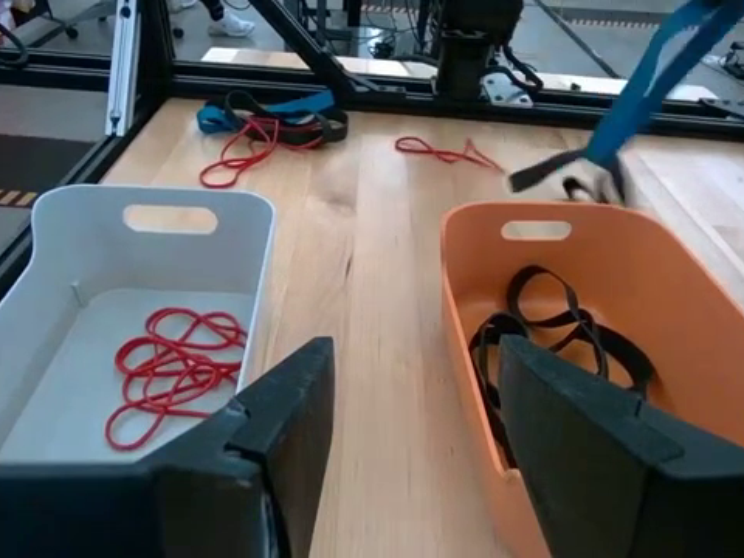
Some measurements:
Operator: Want the orange basket at (727,385) closer to the image centre? Push it from which side, right or left?
Robot: right
Operator: Pushing the orange basket at (727,385) leftward: does that bring it nearer the image centre?
Robot: yes
